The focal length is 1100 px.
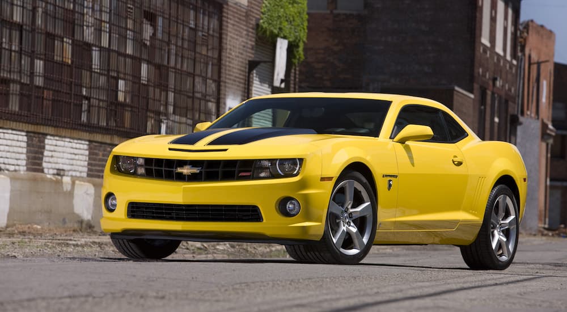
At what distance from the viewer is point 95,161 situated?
1722cm

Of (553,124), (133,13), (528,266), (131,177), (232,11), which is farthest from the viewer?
(553,124)

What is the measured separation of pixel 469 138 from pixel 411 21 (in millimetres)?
26760

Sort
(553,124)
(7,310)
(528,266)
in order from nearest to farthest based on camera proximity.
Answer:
(7,310), (528,266), (553,124)

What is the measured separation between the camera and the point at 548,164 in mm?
52938

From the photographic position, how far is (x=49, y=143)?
1591cm

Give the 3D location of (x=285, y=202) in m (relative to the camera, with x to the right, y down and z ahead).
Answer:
(0.02, 0.36, 8.41)

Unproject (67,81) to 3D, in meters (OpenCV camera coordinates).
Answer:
(-3.23, -1.12, 16.45)

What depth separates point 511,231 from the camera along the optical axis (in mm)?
10688

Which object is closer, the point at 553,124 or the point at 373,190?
the point at 373,190

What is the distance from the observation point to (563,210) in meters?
62.3

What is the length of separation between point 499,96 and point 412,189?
32.5 meters

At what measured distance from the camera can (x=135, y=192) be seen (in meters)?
8.77

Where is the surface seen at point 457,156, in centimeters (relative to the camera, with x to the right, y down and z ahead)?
(159, 0, 1005)

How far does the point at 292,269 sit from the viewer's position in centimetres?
802

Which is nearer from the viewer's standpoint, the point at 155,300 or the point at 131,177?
the point at 155,300

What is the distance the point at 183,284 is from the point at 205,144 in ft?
7.59

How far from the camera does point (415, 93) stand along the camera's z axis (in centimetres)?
3538

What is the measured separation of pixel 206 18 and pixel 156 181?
1360cm

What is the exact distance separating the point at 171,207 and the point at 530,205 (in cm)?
3734

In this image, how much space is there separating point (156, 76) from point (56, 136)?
151 inches

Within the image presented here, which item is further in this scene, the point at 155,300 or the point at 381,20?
the point at 381,20

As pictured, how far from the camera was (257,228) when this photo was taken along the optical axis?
8.44 meters
